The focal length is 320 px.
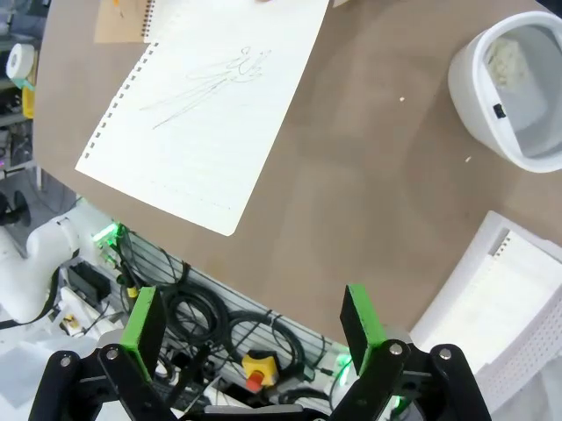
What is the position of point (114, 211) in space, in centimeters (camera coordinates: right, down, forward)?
(-33.5, -1.3, 58.1)

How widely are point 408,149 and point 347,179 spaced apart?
88 millimetres

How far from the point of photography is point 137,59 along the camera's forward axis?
0.44 meters

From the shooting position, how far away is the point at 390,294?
445mm

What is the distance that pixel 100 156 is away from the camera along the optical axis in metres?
0.19

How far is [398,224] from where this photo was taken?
1.323 ft

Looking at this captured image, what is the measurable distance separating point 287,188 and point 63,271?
38.78 inches

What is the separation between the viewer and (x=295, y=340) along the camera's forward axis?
72.0cm

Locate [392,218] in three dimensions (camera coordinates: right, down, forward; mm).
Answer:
(145, 1, 404)

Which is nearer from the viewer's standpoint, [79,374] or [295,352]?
[79,374]

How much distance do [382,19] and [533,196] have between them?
292 millimetres

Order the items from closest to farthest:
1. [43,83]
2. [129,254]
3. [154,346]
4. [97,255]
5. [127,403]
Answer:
[127,403]
[154,346]
[43,83]
[97,255]
[129,254]

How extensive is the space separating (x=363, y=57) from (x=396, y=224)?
0.715ft

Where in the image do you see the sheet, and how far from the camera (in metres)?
[212, 115], 0.183 metres

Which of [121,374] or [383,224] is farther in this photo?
[383,224]

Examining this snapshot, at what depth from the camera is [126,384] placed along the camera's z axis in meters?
0.07

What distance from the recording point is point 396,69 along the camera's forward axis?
0.33 meters

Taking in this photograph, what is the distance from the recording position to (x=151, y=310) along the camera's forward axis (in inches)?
4.64
